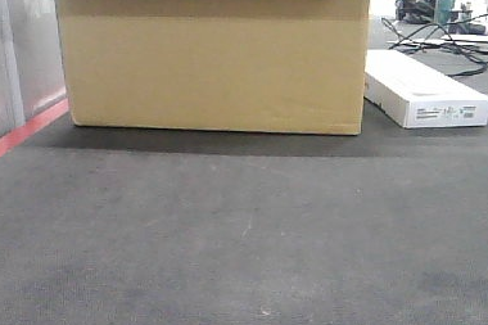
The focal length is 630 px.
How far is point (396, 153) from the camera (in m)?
0.899
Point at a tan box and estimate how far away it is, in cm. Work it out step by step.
Position in the image: (243, 45)
Edges: (62, 47), (366, 47)
Span in pixels = 366 - 62 = 304 px
Actual span ≈ 44.9 cm
Distance from the camera = focal length * actual span / span in pixels = 630 * 44.9 / 304 = 93.0 cm
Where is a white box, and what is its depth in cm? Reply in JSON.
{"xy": [416, 95], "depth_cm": 104.8}
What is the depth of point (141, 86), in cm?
97.2
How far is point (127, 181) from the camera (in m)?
0.770
